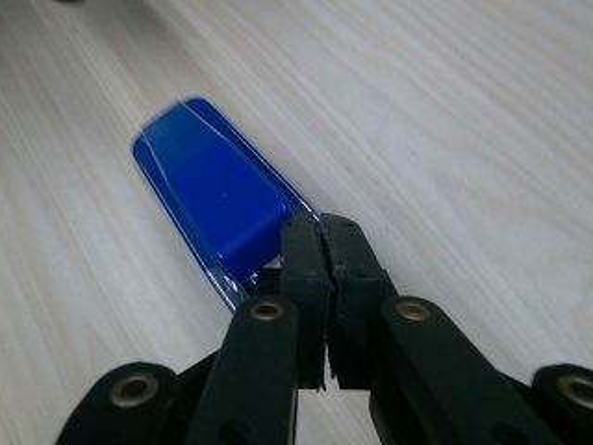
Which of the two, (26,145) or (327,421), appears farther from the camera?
(26,145)

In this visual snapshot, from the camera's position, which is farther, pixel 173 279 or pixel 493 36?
pixel 493 36

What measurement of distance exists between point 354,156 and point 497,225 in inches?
2.85

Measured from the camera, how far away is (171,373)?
2.35 inches

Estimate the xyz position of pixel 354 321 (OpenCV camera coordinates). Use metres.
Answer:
(0.011, 0.019, 0.079)

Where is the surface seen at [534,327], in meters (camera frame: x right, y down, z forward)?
(0.099, 0.043, 0.170)

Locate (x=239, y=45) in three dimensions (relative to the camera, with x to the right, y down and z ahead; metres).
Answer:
(-0.033, -0.102, 0.231)

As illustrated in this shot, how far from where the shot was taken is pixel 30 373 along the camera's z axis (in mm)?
186

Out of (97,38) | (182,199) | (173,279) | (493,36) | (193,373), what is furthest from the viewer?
(97,38)

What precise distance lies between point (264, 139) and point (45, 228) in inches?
4.94

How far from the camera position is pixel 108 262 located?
19.9 cm

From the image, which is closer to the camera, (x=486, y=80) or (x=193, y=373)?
(x=193, y=373)

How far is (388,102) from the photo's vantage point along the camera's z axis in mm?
209

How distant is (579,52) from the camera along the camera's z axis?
0.207m

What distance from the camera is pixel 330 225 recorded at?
10.3 centimetres

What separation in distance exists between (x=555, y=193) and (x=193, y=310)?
0.174m

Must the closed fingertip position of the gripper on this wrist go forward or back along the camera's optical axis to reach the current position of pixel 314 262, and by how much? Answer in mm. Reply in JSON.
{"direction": "back", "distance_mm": 29}

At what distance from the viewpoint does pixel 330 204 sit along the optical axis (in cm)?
19.6

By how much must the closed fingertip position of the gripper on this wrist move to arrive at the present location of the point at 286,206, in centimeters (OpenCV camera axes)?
(-0.8, -1.2, 3.9)

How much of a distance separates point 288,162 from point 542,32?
0.488 ft

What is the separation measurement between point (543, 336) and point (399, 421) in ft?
0.442

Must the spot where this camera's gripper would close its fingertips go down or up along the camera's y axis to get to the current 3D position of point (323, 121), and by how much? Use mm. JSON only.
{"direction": "up", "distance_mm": 59}

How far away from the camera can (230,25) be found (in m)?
0.236

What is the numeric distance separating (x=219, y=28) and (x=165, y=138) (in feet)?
0.318

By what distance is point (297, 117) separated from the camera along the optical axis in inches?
8.35

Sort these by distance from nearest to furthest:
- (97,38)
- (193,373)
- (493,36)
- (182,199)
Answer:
1. (193,373)
2. (182,199)
3. (493,36)
4. (97,38)

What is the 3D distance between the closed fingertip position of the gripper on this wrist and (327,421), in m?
0.094
